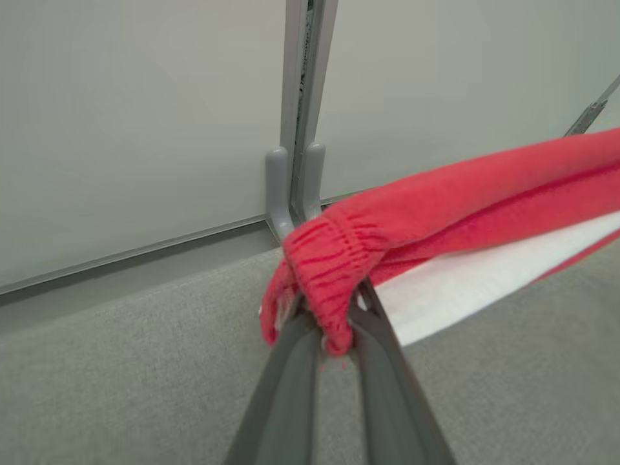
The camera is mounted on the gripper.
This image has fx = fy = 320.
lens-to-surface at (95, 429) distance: 19.3 centimeters.
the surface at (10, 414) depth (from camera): 19.6 centimeters.
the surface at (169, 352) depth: 22.9 centimeters.
